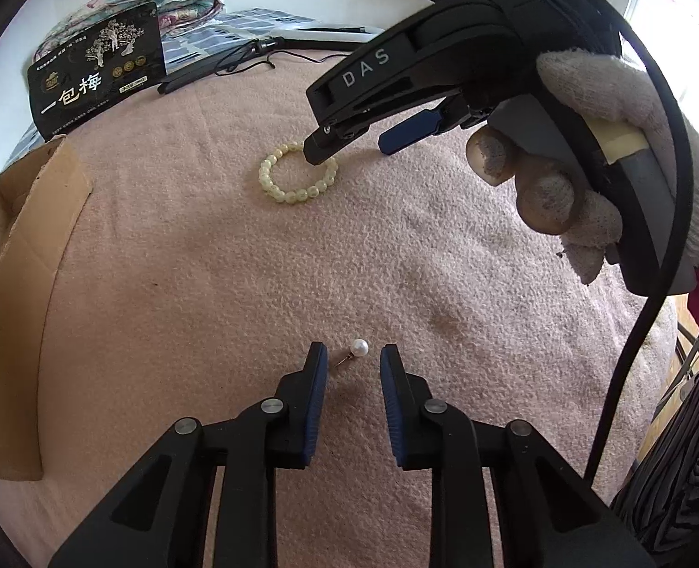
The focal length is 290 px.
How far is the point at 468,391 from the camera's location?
0.129 m

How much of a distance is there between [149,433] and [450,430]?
133 mm

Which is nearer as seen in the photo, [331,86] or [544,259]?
[331,86]

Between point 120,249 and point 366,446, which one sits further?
point 120,249

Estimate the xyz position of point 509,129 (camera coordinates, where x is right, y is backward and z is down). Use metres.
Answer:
(0.061, -0.085, -0.059)

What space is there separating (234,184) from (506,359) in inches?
8.14

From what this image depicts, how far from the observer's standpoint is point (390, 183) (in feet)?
0.635

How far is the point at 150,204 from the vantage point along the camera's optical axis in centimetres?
16.5

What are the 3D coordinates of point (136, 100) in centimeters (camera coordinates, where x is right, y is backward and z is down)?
(-30.3, -25.5, -25.9)

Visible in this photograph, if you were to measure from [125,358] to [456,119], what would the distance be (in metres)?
0.246

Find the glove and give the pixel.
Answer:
(596, 108)

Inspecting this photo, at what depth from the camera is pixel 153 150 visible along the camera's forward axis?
19.6 centimetres

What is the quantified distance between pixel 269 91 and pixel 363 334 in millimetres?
289

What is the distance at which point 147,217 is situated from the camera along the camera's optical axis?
0.159 m

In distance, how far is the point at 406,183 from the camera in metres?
0.196

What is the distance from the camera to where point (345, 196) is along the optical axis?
0.182 metres

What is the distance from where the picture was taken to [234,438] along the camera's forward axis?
61 millimetres

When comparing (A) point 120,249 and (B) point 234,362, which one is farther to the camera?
(A) point 120,249

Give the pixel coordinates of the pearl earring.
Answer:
(360,347)
